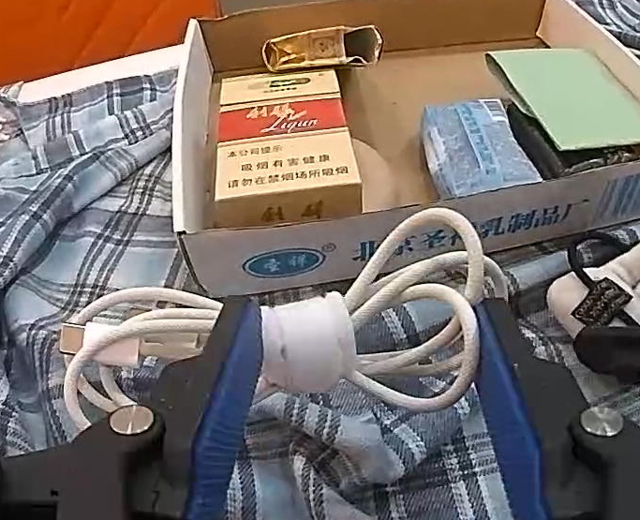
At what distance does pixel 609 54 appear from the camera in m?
0.287

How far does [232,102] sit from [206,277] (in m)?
0.084

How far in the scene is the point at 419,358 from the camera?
14.4 cm

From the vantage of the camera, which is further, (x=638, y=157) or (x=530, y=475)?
(x=638, y=157)

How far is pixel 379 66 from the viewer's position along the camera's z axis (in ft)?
1.127

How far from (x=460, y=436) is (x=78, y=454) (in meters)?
0.143

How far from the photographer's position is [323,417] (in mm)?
172

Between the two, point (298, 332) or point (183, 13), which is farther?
point (183, 13)

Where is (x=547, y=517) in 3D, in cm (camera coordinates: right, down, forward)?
(2.8, 3.5, 6.6)

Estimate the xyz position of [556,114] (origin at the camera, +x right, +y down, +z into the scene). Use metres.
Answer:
(0.115, -0.068, 0.257)

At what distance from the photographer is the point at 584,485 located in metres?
0.069

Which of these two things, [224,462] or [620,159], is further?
[620,159]

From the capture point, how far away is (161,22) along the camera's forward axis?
1.757 feet

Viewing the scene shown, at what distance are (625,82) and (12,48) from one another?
0.605 metres

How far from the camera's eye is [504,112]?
0.875 feet

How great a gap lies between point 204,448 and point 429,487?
117 mm

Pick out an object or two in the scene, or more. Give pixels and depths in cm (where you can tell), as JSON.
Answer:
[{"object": "white plush hair tie", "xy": [616, 288]}, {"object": "cigarette carton", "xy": [288, 147], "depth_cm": 22.9}, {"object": "bundled white cable", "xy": [325, 334]}]

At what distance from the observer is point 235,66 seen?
0.345 m
